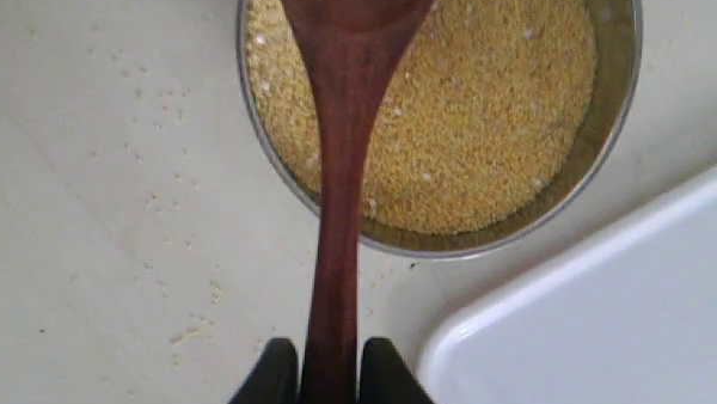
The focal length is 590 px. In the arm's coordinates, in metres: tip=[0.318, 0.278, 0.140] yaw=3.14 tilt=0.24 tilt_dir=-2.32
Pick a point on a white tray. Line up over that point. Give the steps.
White tray: at (577, 374)
Going straight down, the gripper lands at: (329, 380)
Gap right in the image ≈ 0.157 m
Gap up in the image ≈ -0.074 m
Image right, in the arm's axes = (cos(yaw), sin(yaw)) = (cos(3.14), sin(3.14)) = (-1.000, 0.002)
Image up, in the arm's axes = (-sin(yaw), cos(yaw)) = (-0.002, -1.000)
Move = gap right · image right + gap up · image up = 0.157 · (-1.000, 0.002) + (-0.074) · (-0.002, -1.000) = (-0.157, 0.074) m
Target = tip + move = (0.318, 0.278) + (-0.157, 0.074) = (0.161, 0.352) m
Distance to move = √((-0.157)² + 0.074²) = 0.174 m
Lined up to begin with (within 0.02 m)? 0.174 ≥ 0.02, so no
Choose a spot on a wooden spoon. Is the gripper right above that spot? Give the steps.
Wooden spoon: at (354, 29)
Going straight down, the gripper lands at: (329, 380)
Gap right in the image ≈ 0.005 m
Gap up in the image ≈ 0.070 m
Image right, in the arm's axes = (cos(yaw), sin(yaw)) = (cos(3.14), sin(3.14)) = (-1.000, 0.002)
Image up, in the arm's axes = (-sin(yaw), cos(yaw)) = (-0.002, -1.000)
Move = gap right · image right + gap up · image up = 0.005 · (-1.000, 0.002) + 0.070 · (-0.002, -1.000) = (-0.005, -0.070) m
Target = tip + move = (0.318, 0.278) + (-0.005, -0.070) = (0.313, 0.208) m
Distance to move = √((-0.005)² + (-0.070)²) = 0.070 m
Lined up (within 0.02 m)? 0.070 ≥ 0.02, so no
